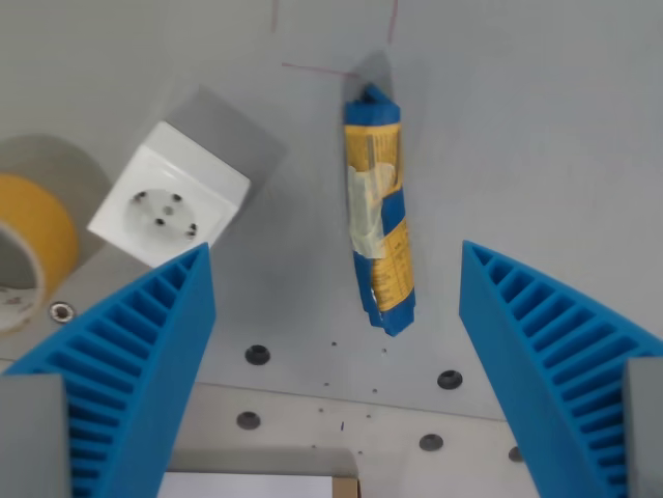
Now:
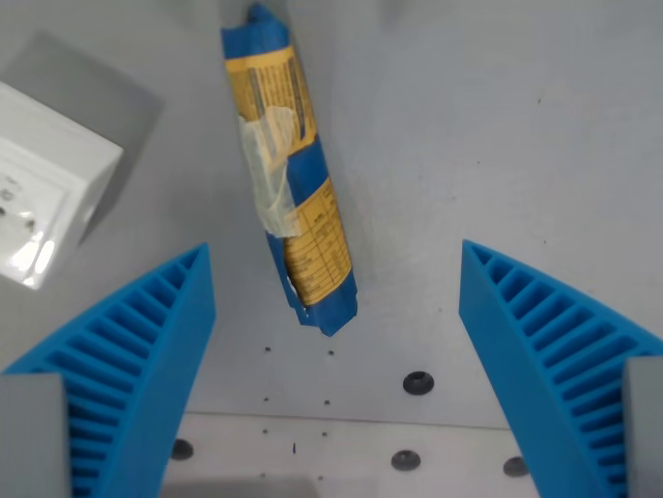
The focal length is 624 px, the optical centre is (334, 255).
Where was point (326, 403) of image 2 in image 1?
[375, 390]
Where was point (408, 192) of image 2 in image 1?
[463, 230]
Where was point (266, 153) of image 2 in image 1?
[370, 195]
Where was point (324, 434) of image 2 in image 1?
[368, 416]
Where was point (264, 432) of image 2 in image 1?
[320, 411]
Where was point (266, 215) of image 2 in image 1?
[360, 240]
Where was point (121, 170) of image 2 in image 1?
[246, 196]
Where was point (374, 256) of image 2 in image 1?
[429, 277]
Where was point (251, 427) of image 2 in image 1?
[310, 406]
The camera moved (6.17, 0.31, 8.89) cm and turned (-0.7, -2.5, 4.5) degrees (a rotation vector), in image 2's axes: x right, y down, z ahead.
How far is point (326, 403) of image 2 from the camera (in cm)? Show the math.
In image 1: (375, 390)
Lens distortion: small
Without the rotation = (375, 390) rotated by (0.7, 2.5, -4.5) degrees = (412, 378)
Disparity in x = 412 - 326 = 86 px
Pixels from centre = 412 - 334 = 78 px
Depth = (focal length * move right - pixels from centre * move ahead) / disparity = (624 * 6.17 - 78 * 8.89) / 86 = (3850.08 - 693.42) / 86 = 3156.66 / 86 = 36.7 cm
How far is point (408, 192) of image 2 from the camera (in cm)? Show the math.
In image 1: (463, 230)
Lens distortion: small
Without the rotation = (463, 230) rotated by (0.7, 2.5, -4.5) degrees = (489, 211)
Disparity in x = 489 - 408 = 81 px
Pixels from centre = 489 - 334 = 155 px
Depth = (focal length * move right - pixels from centre * move ahead) / disparity = (624 * 6.17 - 155 * 8.89) / 81 = (3850.08 - 1377.95) / 81 = 2472.13 / 81 = 30.5 cm
